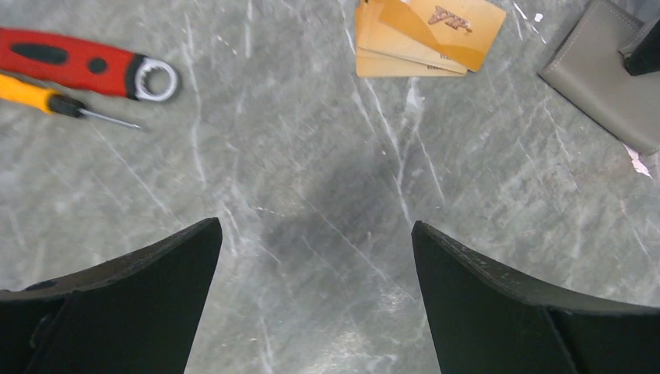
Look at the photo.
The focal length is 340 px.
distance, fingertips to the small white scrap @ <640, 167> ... 27.5 centimetres.
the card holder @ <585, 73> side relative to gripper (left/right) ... Right.
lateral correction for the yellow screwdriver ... Left.
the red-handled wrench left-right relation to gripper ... Left.
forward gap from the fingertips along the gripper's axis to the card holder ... 14.7 centimetres.
